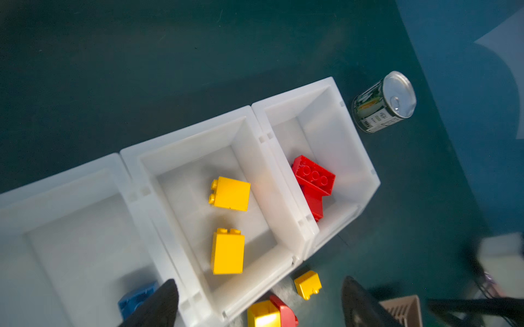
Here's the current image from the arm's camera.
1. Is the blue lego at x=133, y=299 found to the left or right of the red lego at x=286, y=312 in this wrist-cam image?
left
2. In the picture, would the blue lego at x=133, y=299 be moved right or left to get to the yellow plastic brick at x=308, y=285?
right
